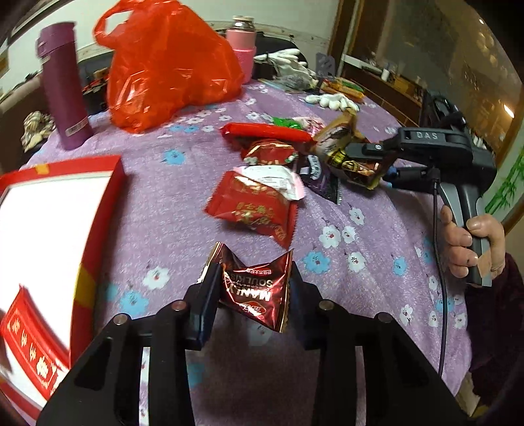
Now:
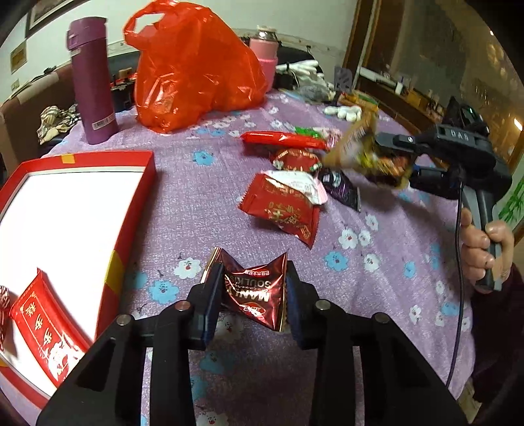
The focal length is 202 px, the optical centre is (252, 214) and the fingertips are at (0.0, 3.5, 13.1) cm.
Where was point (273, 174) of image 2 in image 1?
[246, 170]
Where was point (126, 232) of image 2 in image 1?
[93, 243]
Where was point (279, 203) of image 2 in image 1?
[249, 203]
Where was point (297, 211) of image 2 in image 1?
[269, 211]
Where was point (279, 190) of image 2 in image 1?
[249, 189]
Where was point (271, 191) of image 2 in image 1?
[241, 190]
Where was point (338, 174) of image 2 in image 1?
[317, 165]
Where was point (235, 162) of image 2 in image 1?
[207, 159]
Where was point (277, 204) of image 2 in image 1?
[246, 204]
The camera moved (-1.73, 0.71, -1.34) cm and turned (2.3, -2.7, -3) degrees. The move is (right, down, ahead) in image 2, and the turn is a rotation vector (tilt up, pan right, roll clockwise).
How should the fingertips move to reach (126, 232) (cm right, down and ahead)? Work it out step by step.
In image 1: (93, 243)
Lens distortion: too large to triangulate
Estimated depth ≈ 13.5 cm
Right of the camera ≈ -9.8 cm
Down from the camera ≈ 1.4 cm
Offset = (right, down, depth) − fingertips = (-9.8, 1.4, 13.5) − (0.0, 3.5, 13.1) = (-9.8, -2.1, 0.4) cm
If I closed now, would that point be between the fingertips? no
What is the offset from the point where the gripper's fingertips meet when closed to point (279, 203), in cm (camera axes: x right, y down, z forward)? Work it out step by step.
In image 1: (249, 203)
Lens distortion: small
Without the rotation = (249, 203) rotated by (-2.3, 2.7, 3) degrees = (259, 211)
Shift in x = 259 − 279 = -20 px
Pixels from centre = 259 − 252 = 7 px
Depth = (focal length × move right − pixels from centre × move ahead) ÷ shift = (202 × (-1.73) − 7 × (-1.34)) ÷ (-20) = (-349.46 − (-9.38)) ÷ (-20) = -340.08 ÷ (-20) = 17.0 cm
Right of the camera = (x − centre x) × depth ÷ focal length = (279 − 252) × 17.0 ÷ 202 = 2.3 cm
Down from the camera = (y − centre y) × depth ÷ focal length = (203 − 214) × 17.0 ÷ 202 = -0.9 cm
Offset = (right, down, depth) − fingertips = (2.3, -0.9, 17.0) − (0.0, 3.5, 13.1) = (2.3, -4.4, 3.9) cm
If I closed now, would that point be between the fingertips? no
